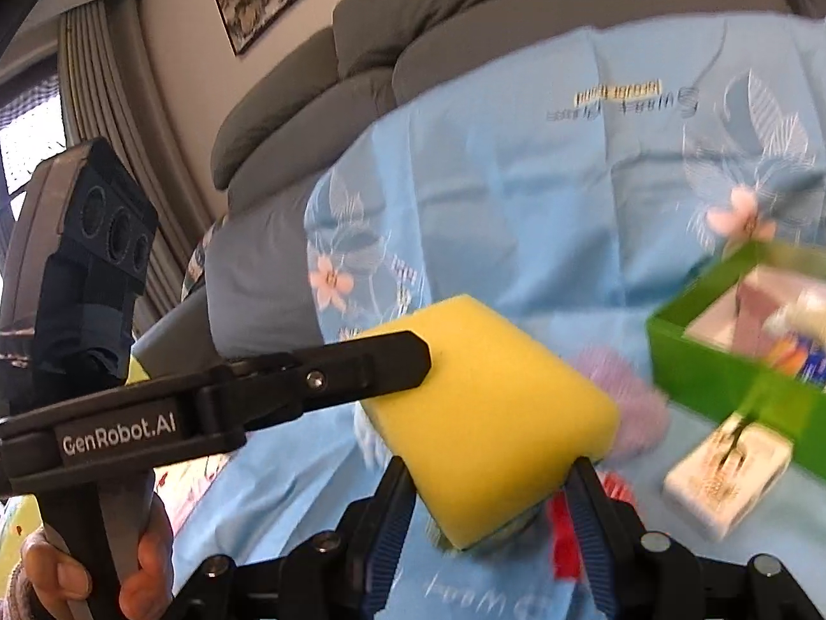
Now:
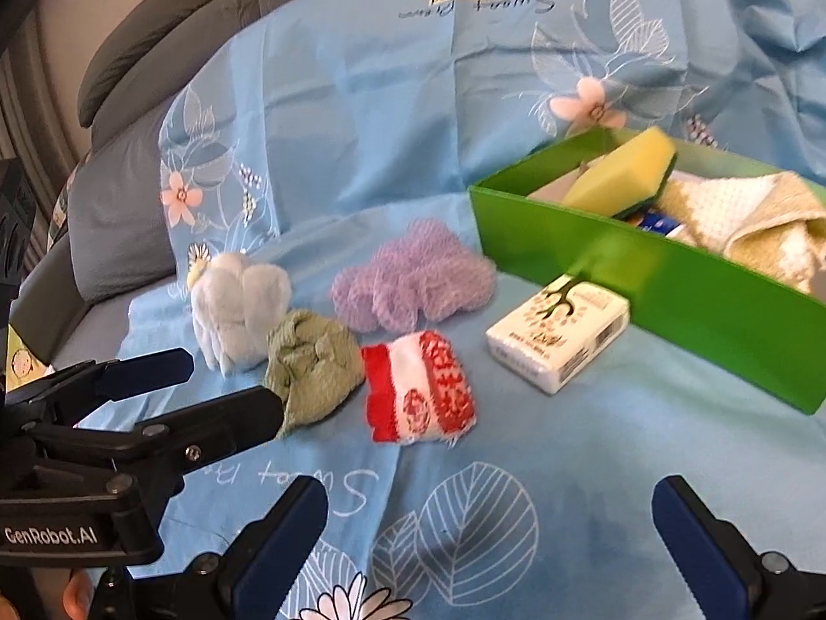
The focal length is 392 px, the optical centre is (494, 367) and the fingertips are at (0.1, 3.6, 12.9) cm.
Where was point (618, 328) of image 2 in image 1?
[781, 471]
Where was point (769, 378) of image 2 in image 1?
out of view
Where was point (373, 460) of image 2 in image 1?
[548, 588]
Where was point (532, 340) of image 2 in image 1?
[707, 492]
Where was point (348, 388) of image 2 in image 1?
[527, 518]
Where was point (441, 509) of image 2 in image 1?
out of view
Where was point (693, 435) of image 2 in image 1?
out of view
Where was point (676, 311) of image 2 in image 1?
out of view
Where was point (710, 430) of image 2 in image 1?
out of view
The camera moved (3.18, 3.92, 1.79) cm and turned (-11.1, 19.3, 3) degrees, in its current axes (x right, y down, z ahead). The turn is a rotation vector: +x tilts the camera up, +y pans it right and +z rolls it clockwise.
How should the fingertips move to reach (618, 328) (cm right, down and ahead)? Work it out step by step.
Same point in image 1: (781, 471)
Lens distortion: too large to triangulate
Estimated depth ≈ 23.0 cm
Right of the camera ≈ 7.6 cm
Down from the camera ≈ -2.4 cm
Offset = (right, down, depth) - fingertips = (7.6, -2.4, 23.0) - (0.1, 3.6, 12.9) = (7.5, -6.0, 10.1) cm
Between the fingers? no
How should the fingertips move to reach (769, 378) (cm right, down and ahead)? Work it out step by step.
Same point in image 1: out of view, so can't triangulate
Estimated depth ≈ 18.3 cm
Right of the camera ≈ 15.7 cm
Down from the camera ≈ 0.6 cm
Offset = (right, down, depth) - fingertips = (15.7, 0.6, 18.3) - (0.1, 3.6, 12.9) = (15.6, -3.0, 5.4) cm
Between the fingers? no
